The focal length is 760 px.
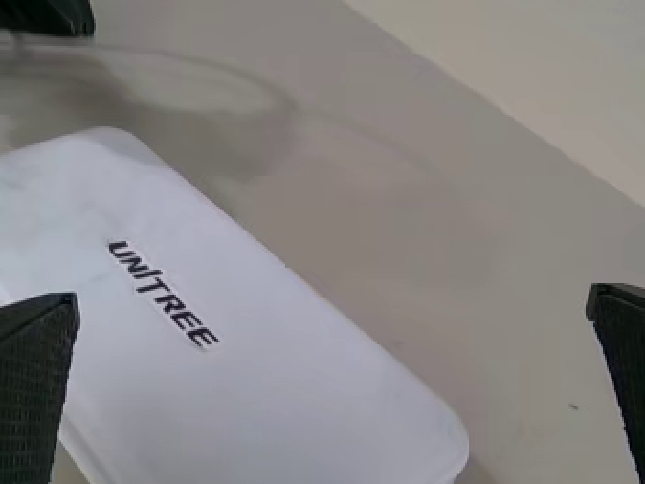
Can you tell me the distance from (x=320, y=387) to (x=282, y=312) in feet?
0.101

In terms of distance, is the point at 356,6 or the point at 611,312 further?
the point at 356,6

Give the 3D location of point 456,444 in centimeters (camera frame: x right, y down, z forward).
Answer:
(3.5, 5.3, 19.8)

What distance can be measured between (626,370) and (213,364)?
0.432ft

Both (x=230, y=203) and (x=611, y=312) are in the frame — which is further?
(x=230, y=203)

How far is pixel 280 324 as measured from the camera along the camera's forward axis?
0.223m

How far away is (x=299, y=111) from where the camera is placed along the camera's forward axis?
15.30 inches

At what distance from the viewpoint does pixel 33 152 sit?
0.279 m

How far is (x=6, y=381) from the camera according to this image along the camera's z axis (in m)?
0.076

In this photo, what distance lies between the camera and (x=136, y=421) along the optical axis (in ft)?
0.617

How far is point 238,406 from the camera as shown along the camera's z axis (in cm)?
19.6

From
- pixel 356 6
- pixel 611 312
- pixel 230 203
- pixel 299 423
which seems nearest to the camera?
pixel 611 312

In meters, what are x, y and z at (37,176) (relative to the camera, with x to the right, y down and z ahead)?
(-0.103, -0.024, 0.267)

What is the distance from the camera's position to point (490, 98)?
0.435 metres

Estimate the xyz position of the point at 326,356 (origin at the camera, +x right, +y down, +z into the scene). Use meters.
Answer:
(0.001, 0.033, 0.215)

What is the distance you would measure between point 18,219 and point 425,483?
15.7 cm

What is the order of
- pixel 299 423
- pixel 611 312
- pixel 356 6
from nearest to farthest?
pixel 611 312, pixel 299 423, pixel 356 6

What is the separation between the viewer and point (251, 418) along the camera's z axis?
0.634ft

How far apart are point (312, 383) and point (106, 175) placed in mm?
120

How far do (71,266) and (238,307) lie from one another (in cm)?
5.5

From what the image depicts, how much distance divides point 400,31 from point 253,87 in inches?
5.40

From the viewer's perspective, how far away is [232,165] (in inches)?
13.37
